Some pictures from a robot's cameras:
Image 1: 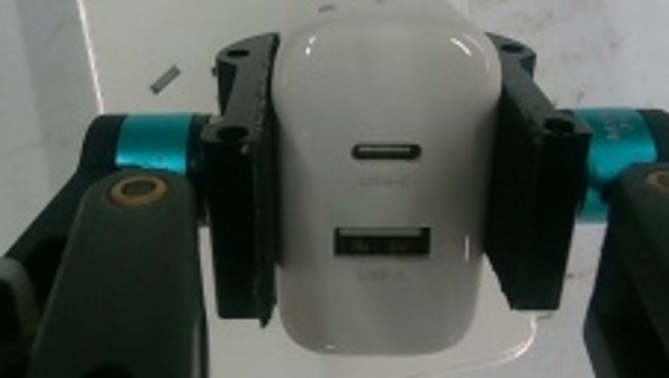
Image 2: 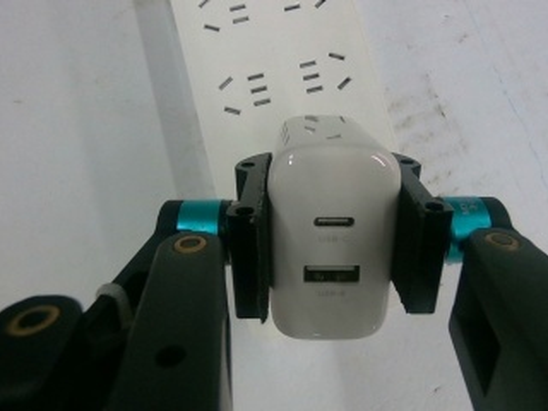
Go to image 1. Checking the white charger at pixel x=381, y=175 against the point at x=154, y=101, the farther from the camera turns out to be the point at x=154, y=101.
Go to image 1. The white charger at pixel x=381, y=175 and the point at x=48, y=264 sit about 4.6 cm from each other.
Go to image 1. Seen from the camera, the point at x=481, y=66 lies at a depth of 9.1 cm.
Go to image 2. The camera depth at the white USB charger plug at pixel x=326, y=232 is 9.5 cm.
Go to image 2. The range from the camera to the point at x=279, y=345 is 19.1 cm.
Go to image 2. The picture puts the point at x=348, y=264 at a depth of 9.7 cm.
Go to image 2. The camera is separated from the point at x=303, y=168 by 9.1 cm.
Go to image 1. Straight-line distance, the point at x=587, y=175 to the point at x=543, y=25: 10.1 cm.
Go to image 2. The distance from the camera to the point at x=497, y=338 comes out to 5.9 cm.
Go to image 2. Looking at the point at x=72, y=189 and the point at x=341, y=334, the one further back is the point at x=72, y=189.
